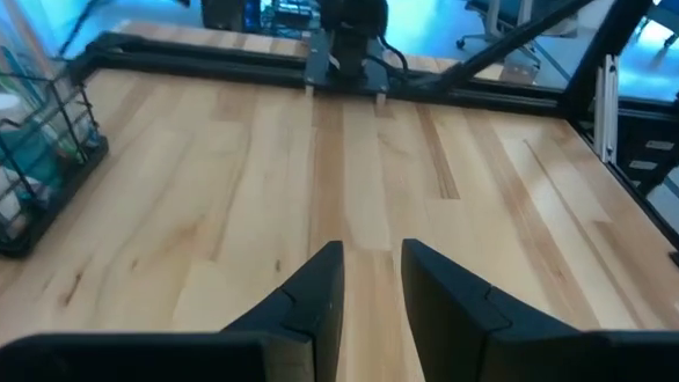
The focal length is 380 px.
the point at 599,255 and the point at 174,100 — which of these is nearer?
the point at 599,255

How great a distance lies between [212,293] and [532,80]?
2.034 ft

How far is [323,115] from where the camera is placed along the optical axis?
51.5 cm

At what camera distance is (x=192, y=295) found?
0.29m

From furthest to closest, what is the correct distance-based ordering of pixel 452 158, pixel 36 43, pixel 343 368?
pixel 452 158 > pixel 36 43 > pixel 343 368

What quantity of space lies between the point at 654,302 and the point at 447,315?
39.0 cm

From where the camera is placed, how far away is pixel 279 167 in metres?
0.42

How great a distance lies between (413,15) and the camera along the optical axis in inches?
133.61

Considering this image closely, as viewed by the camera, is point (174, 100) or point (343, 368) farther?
point (174, 100)

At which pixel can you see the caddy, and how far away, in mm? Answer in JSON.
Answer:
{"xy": [26, 178], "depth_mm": 296}

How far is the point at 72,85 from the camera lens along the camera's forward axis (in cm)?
34.8

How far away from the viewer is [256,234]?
0.35m

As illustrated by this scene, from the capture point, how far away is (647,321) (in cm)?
32.6

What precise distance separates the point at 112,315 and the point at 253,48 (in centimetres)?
48.3

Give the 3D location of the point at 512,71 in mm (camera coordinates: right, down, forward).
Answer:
(306, -212, 656)

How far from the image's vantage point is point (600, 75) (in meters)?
0.53

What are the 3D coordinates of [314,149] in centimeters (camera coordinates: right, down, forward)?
(-3.0, -5.0, 45.3)

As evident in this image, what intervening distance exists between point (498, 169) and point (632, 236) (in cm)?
15.7
